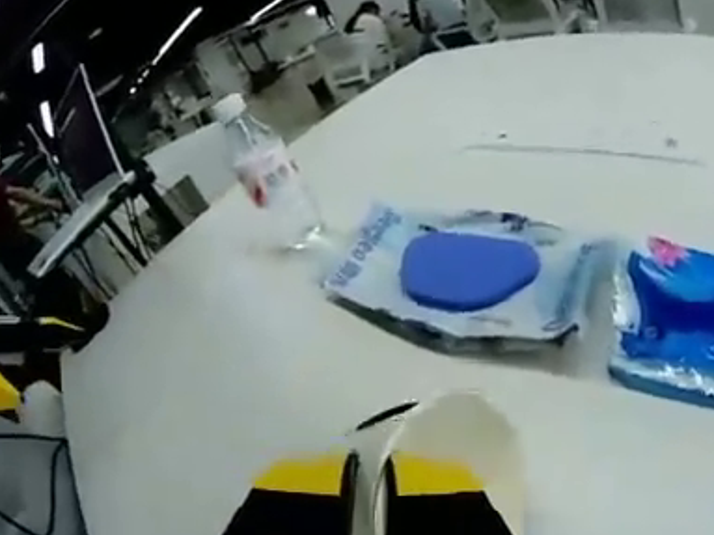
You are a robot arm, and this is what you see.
Q: How far is the white paper cup seen at <472, 431> from me, looking through this camera? Report lengths in cm.
A: 12.2
Q: What distance separates the spot at pixel <202, 8> from the spot at pixel <345, 209>? Report lengths in cm.
A: 570.1
Q: camera to the spot at pixel <237, 489> distance pls
Report lengths in cm.
A: 21.8
Q: How far back from the lens is the spot at pixel <336, 379>? Report lengths in cm.
A: 26.0
Q: Determine the distance from the white paper cup seen at <472, 431> to the spot at pixel <179, 75>. Report lengths in cm.
A: 590.9
Q: Which has the larger depth value, the spot at pixel <179, 75> or the spot at pixel <329, 245>?
A: spot at pixel <179, 75>
Q: How much distance separates the camera from the spot at pixel <202, 8>? Report lengths in cm.
A: 432.7
Q: Pick the nearer of the spot at pixel <610, 524> and the spot at pixel <345, 209>.
A: spot at pixel <610, 524>
